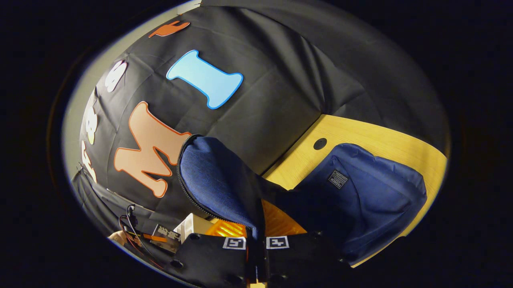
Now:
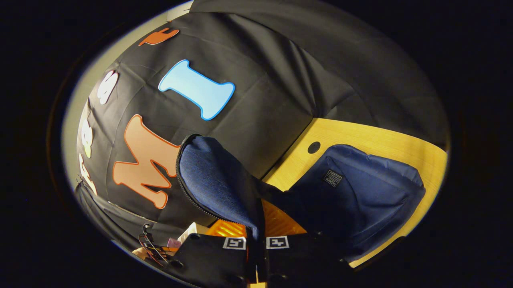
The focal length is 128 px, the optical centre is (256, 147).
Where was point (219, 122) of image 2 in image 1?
[224, 111]
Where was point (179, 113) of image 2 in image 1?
[185, 101]
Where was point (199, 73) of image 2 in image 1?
[208, 63]
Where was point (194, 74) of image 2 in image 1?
[203, 63]
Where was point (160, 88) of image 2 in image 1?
[168, 76]
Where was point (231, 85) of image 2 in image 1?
[240, 76]
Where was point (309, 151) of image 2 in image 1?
[315, 147]
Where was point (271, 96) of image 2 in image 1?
[279, 89]
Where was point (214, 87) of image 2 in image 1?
[222, 77]
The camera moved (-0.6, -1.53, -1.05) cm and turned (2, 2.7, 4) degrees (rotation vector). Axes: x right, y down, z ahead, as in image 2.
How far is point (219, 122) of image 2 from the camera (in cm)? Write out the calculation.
In image 1: (224, 111)
Lens distortion: too large to triangulate
Estimated depth ≈ 42.4 cm
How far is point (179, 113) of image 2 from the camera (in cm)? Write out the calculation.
In image 1: (185, 101)
Lens distortion: too large to triangulate
Estimated depth ≈ 38.0 cm
